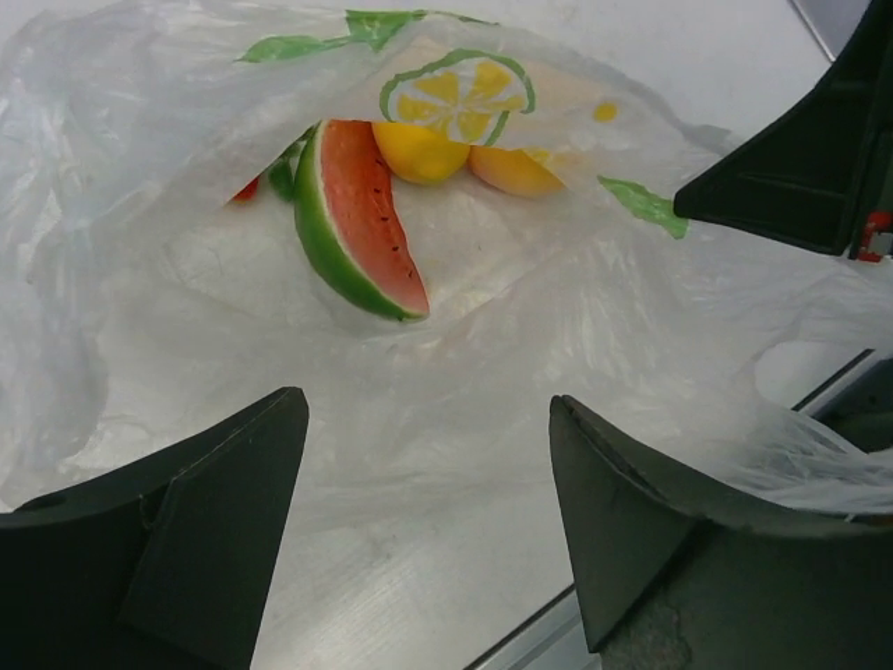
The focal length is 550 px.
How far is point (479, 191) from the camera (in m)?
0.39
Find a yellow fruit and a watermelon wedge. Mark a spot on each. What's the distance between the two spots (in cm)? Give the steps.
Yellow fruit: pixel (420, 154), depth ≈ 34.3 cm
Watermelon wedge: pixel (352, 233), depth ≈ 33.0 cm
Offset in the image plane ≈ 6.6 cm
Depth offset = 34.3 - 33.0 = 1.3 cm
Straight-line distance = sqrt(offset in the image plane^2 + depth offset^2) = sqrt(6.6^2 + 1.3^2) = 6.7 cm
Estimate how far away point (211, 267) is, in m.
0.34
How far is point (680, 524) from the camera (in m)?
0.07
